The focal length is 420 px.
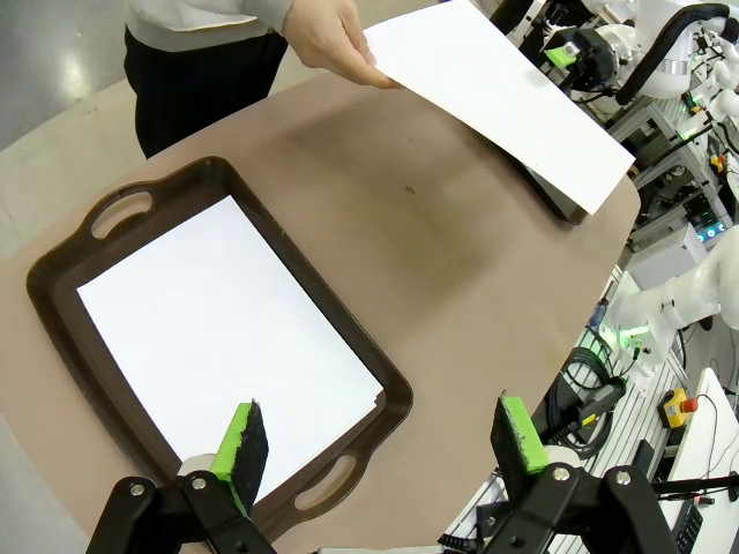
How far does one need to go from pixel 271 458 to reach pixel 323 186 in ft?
1.146

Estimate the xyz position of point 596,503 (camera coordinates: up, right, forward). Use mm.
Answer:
(-55, 58, 89)

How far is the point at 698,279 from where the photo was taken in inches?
27.76

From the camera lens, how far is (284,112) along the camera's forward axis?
0.560m

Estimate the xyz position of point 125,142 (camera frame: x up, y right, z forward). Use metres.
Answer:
(0.616, -1.024, 1.408)

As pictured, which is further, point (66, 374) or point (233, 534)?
point (66, 374)

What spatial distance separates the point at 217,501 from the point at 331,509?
382mm

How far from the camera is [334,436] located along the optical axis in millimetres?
444

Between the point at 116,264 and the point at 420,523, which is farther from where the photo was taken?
the point at 420,523

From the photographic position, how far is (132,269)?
1.360 ft

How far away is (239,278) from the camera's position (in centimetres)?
45.9

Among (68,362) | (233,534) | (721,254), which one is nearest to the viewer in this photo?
(233,534)

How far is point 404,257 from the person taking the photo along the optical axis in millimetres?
557

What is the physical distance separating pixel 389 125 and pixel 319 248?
0.848 feet

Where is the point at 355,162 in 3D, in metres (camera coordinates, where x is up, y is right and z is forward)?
(0.188, -0.030, 0.576)

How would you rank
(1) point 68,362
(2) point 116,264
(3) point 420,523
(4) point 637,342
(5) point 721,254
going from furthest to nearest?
(4) point 637,342 → (5) point 721,254 → (3) point 420,523 → (2) point 116,264 → (1) point 68,362

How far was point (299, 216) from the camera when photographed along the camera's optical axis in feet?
1.693

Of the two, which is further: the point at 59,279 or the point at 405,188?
the point at 405,188

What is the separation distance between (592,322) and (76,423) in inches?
38.14

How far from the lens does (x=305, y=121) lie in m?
0.568

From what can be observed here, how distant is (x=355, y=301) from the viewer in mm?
509

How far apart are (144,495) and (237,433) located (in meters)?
0.037

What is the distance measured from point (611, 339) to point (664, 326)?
13.7 centimetres
